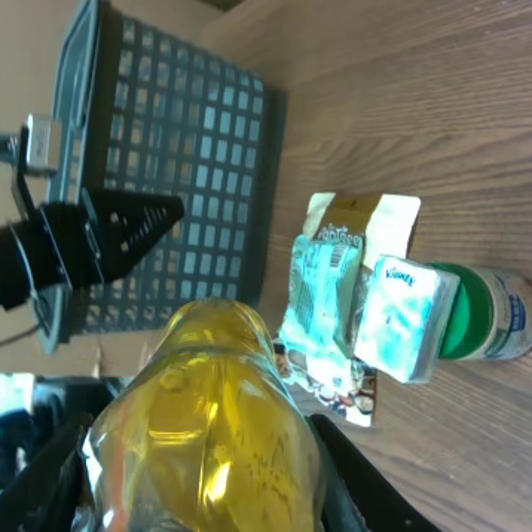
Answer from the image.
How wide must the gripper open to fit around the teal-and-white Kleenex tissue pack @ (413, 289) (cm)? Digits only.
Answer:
5.5
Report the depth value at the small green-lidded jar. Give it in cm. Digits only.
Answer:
31.0
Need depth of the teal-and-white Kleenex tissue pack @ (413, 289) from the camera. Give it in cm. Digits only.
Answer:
30.7
